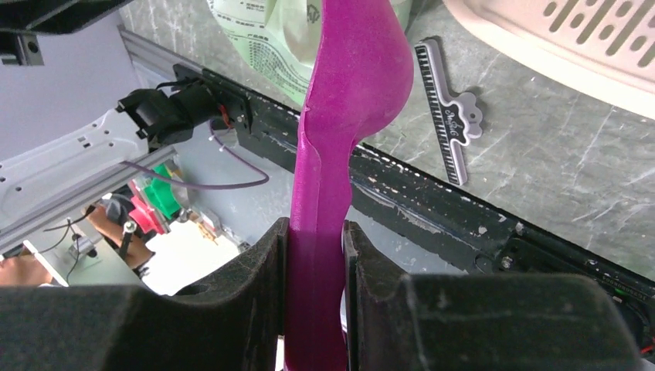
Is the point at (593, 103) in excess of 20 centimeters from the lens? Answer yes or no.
yes
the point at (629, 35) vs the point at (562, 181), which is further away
point at (562, 181)
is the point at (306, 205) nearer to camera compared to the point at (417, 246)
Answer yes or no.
yes
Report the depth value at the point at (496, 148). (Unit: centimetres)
31.2
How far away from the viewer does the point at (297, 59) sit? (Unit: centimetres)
27.6
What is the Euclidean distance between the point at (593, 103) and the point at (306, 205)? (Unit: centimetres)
24.4
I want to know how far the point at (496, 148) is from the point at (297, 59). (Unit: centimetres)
19.8
